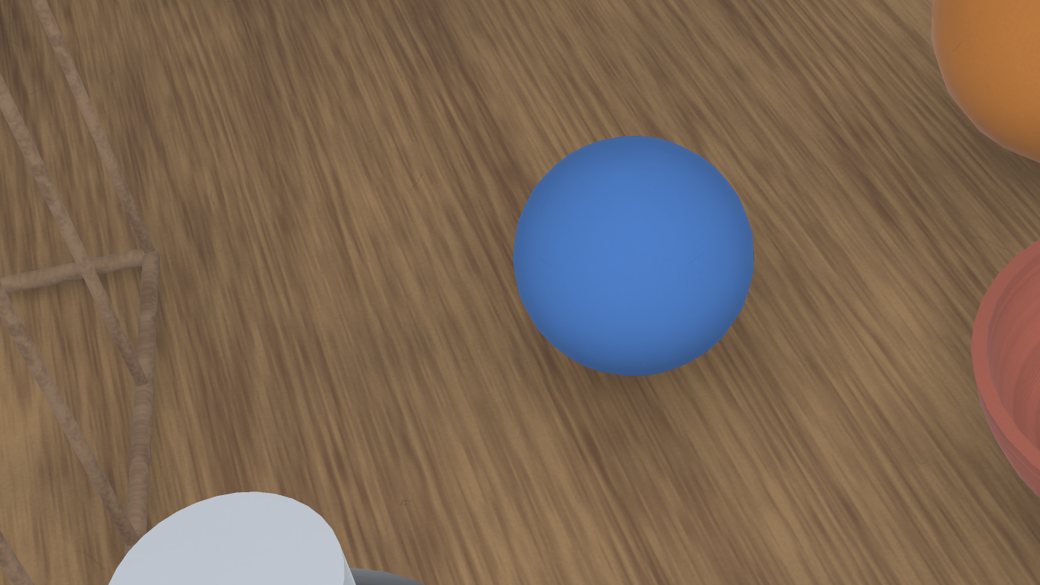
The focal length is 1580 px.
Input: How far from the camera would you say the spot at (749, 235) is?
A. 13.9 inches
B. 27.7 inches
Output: A
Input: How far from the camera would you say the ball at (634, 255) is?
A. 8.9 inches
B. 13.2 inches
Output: B
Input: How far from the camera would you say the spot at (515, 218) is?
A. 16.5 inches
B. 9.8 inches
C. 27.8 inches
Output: A
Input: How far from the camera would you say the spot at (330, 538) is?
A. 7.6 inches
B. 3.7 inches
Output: A
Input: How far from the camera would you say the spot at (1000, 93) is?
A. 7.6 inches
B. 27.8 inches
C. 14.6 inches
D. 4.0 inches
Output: C
